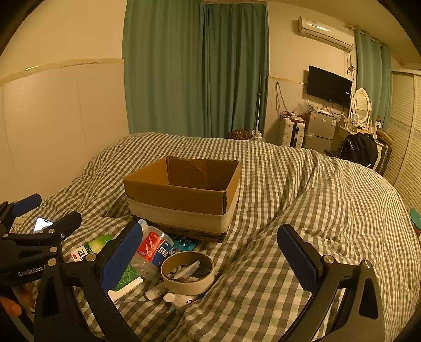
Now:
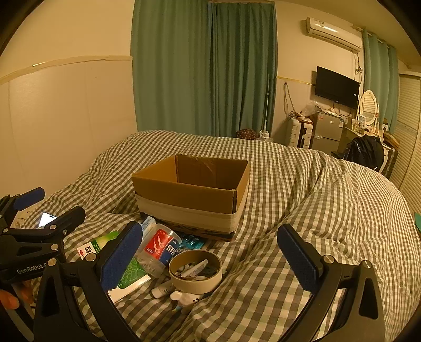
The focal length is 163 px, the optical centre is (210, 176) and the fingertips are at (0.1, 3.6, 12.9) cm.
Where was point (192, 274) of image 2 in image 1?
[185, 275]
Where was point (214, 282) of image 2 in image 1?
[207, 283]
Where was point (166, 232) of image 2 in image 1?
[158, 234]
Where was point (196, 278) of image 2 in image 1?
[188, 280]
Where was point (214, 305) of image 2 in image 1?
[207, 306]
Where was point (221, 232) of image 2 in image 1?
[213, 234]
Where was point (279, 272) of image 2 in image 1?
[271, 272]
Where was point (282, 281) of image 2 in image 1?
[274, 281]
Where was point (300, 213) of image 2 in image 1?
[292, 212]
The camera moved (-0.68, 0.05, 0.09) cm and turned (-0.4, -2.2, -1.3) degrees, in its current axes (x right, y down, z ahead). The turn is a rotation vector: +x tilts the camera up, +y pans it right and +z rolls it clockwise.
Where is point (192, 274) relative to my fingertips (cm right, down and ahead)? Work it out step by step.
In image 1: (185, 275)
Lens distortion: too large to triangulate
Depth by eye ≈ 22.5 cm
Right of the camera ≈ -2.9 cm
Down from the camera ≈ 15.6 cm
Offset = (right, down, depth) − fingertips = (-2.9, 15.6, 22.5) − (0.1, 3.6, 12.9) = (-3.0, 12.0, 9.6) cm
Would closing now pinch that exact spot? no
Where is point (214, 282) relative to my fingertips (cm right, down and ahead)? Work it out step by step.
In image 1: (207, 283)
Lens distortion: too large to triangulate
Depth by eye ≈ 20.1 cm
Right of the camera ≈ 0.6 cm
Down from the camera ≈ 15.4 cm
Offset = (right, down, depth) − fingertips = (0.6, 15.4, 20.1) − (0.1, 3.6, 12.9) = (0.5, 11.8, 7.2) cm
Would closing now pinch that exact spot? no
